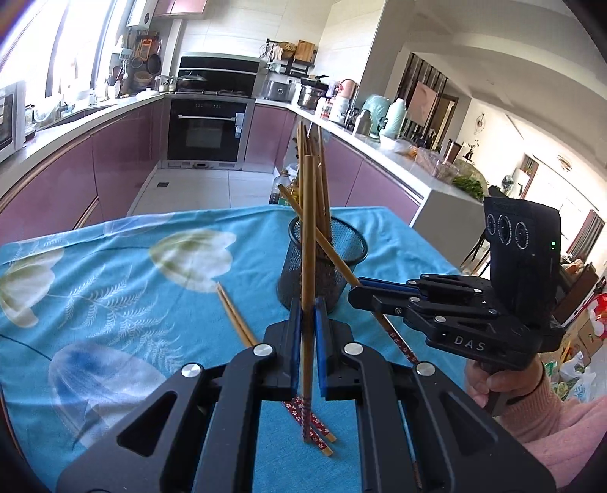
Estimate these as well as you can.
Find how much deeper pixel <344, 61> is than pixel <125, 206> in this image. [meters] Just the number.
0.44
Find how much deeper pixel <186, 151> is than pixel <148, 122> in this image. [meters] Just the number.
0.63
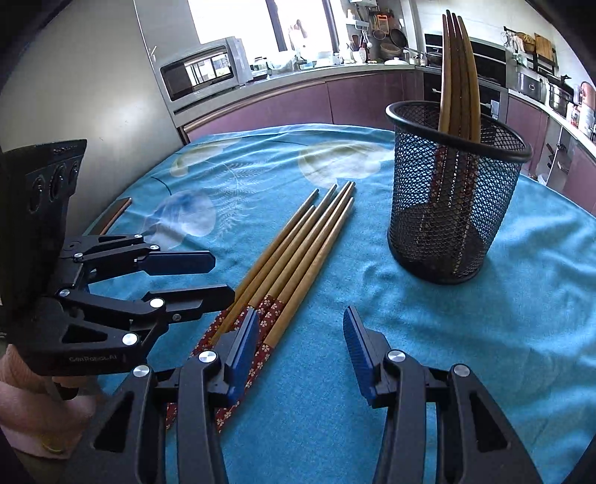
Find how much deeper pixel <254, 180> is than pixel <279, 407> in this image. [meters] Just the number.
0.17
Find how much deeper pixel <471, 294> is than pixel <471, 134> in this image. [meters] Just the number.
0.02
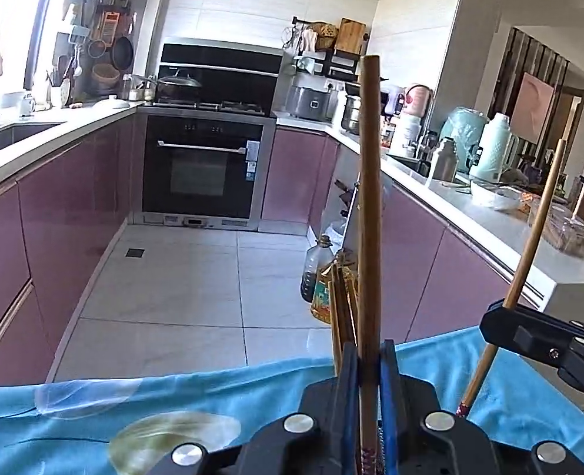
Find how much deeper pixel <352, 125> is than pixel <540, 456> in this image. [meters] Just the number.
2.04
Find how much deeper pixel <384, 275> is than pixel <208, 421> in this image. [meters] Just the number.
1.05
